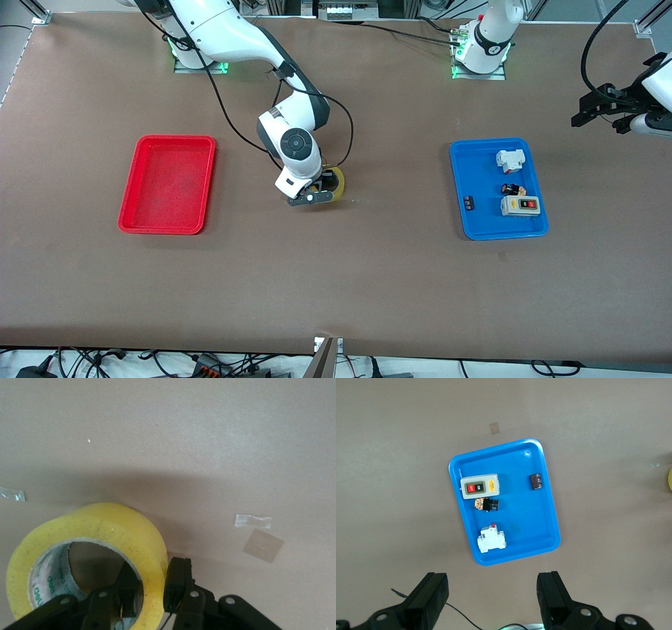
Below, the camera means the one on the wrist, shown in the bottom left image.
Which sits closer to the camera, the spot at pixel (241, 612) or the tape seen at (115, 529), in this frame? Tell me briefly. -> Looks like the spot at pixel (241, 612).
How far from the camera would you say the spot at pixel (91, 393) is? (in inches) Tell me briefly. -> 6.2 inches from the camera.
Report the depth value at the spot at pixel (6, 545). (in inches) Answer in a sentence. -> The depth is 7.3 inches.
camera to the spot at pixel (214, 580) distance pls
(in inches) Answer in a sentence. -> It's roughly 7.3 inches from the lens.
